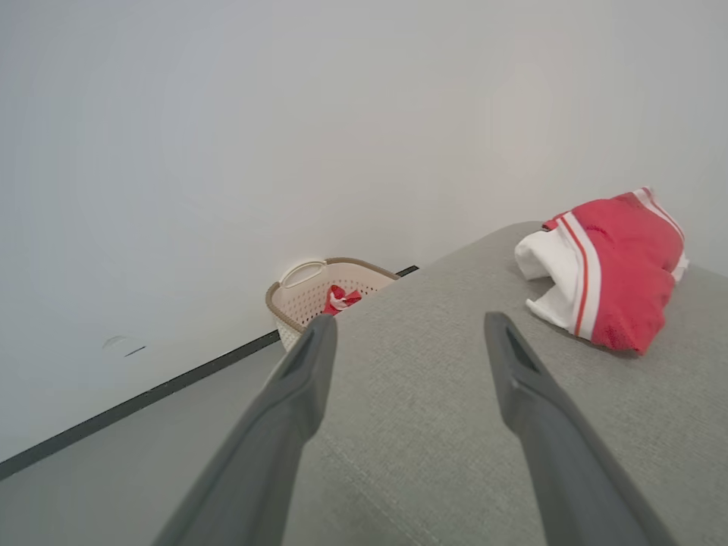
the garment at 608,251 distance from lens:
33.8 centimeters
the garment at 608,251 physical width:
12.9 centimeters
